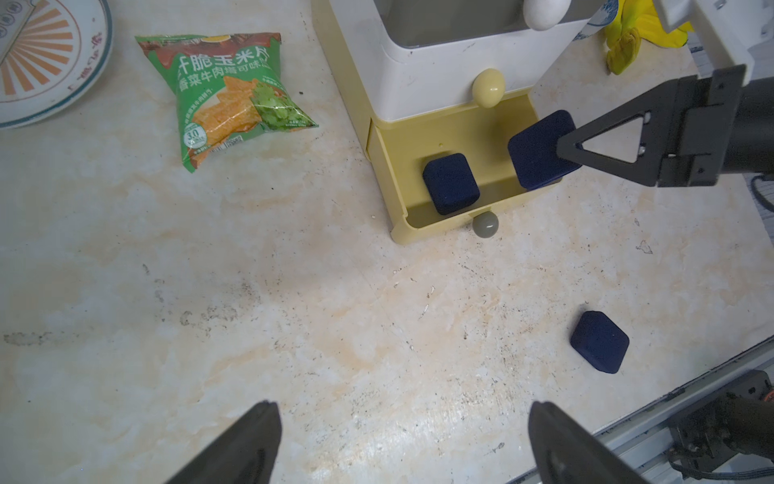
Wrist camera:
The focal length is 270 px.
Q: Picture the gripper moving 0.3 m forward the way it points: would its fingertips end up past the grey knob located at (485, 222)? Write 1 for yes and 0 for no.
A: 1
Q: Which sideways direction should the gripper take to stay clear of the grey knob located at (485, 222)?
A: left
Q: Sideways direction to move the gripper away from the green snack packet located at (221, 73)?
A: right
